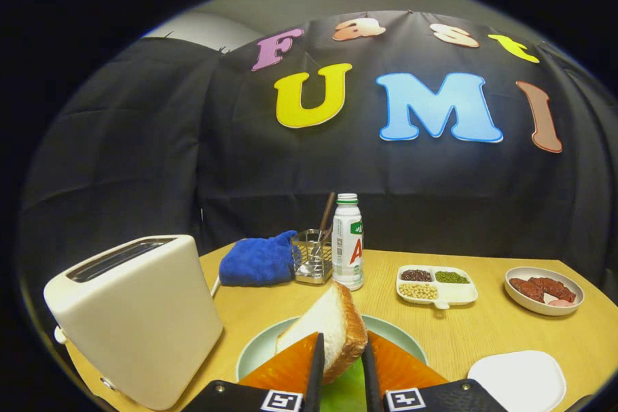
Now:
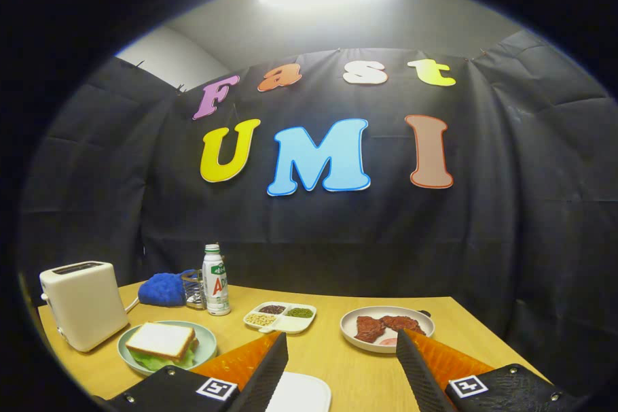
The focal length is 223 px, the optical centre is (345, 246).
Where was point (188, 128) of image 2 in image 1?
[248, 80]
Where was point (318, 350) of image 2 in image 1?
[502, 319]
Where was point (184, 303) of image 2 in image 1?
[292, 278]
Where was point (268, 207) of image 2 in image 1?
[383, 153]
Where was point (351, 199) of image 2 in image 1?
[483, 151]
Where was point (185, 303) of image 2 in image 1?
[293, 278]
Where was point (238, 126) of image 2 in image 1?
[321, 71]
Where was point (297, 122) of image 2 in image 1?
[400, 69]
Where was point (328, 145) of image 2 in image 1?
[447, 94]
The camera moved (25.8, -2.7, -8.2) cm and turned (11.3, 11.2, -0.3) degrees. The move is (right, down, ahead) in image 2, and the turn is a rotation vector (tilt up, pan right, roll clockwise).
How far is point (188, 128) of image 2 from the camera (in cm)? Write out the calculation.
Match in image 1: (248, 80)
Lens distortion: too large to triangulate
Depth by eye ≈ 79.0 cm
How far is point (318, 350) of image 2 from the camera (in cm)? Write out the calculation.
Match in image 1: (502, 319)
Lens distortion: too large to triangulate
Depth by eye ≈ 37.7 cm
